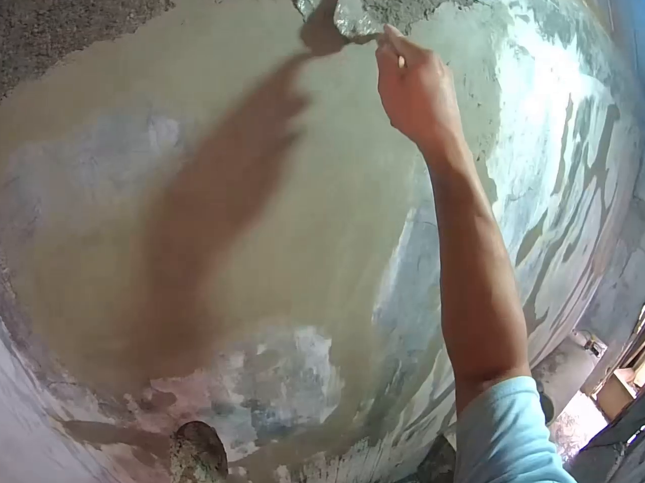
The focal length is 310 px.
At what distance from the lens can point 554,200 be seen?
0.79 meters

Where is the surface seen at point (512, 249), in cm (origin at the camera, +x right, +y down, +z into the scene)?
(54.5, 0.8, 76.7)

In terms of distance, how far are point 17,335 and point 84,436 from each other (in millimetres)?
328

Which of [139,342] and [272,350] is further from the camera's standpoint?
[272,350]

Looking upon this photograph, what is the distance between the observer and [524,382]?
233mm

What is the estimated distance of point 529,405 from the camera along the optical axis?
0.21m

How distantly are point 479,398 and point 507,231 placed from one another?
1.985 ft

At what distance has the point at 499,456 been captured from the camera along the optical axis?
18.1cm

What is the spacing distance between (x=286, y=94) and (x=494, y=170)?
18.59 inches

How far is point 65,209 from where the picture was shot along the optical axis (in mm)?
279

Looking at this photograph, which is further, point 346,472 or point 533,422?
point 346,472

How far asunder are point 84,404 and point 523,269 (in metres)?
1.26

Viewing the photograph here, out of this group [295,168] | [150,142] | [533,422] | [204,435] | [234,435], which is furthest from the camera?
[234,435]

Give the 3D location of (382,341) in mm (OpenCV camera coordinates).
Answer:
(140, 224, 675)

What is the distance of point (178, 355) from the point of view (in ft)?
1.49

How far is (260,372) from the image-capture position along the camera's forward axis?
0.56 metres

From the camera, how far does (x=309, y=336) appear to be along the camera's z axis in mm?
568

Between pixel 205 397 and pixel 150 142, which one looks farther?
pixel 205 397

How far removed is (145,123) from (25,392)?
0.57 metres

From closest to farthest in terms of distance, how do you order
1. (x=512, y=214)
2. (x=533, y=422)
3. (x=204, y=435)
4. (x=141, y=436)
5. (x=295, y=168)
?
1. (x=533, y=422)
2. (x=295, y=168)
3. (x=204, y=435)
4. (x=141, y=436)
5. (x=512, y=214)

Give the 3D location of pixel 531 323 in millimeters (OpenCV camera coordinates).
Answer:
(996, 344, 1174)

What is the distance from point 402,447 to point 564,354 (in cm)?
130.7

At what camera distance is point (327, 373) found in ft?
2.11
